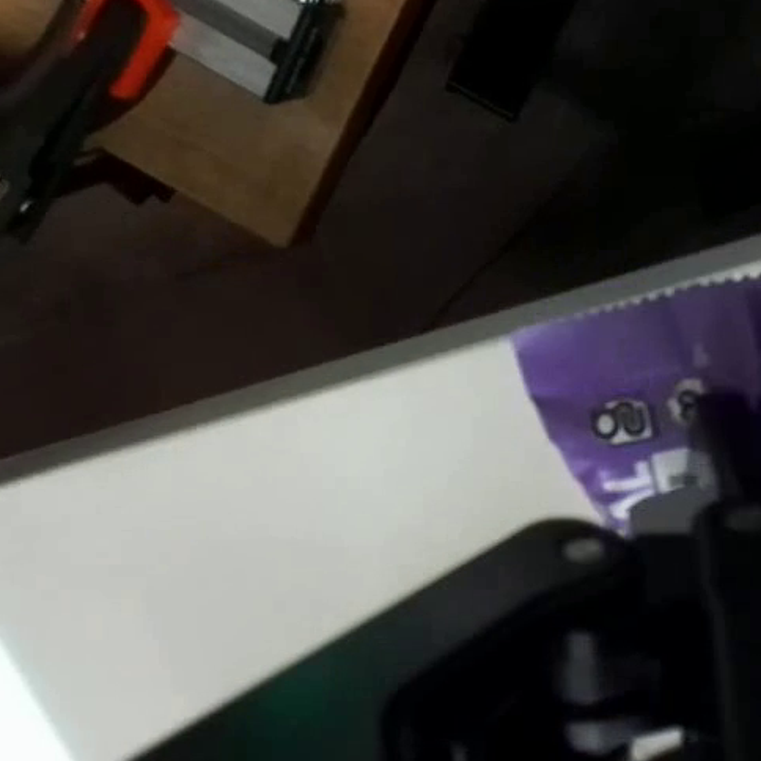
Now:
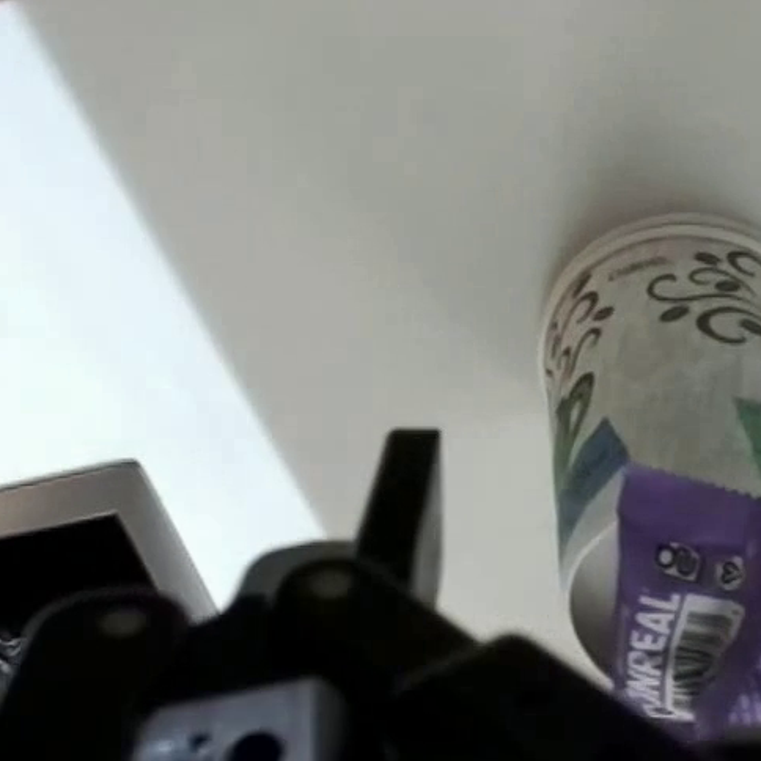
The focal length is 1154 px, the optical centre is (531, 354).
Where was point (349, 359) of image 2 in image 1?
out of view
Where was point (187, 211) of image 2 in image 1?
[71, 690]
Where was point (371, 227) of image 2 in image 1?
hidden
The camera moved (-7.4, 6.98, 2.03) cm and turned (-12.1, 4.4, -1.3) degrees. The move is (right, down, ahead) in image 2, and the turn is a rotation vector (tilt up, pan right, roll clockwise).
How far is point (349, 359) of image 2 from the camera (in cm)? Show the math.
Match in image 1: out of view, so can't triangulate
Estimated depth: about 37.6 cm
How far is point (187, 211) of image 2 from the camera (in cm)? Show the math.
Match in image 1: (71, 690)
Lens distortion: small
Corrected for the turn = (71, 690) rotated by (12.1, -4.4, 1.3) degrees = (-21, 433)
Shift in y = 433 - 211 = 222 px
Pixels from centre = 433 - 354 = 79 px
Depth = (focal length * move down - pixels from centre * move ahead) / shift = (1154 * 6.98 - 79 * 2.03) / 222 = (8054.92 - 160.37) / 222 = 7894.55 / 222 = 35.6 cm
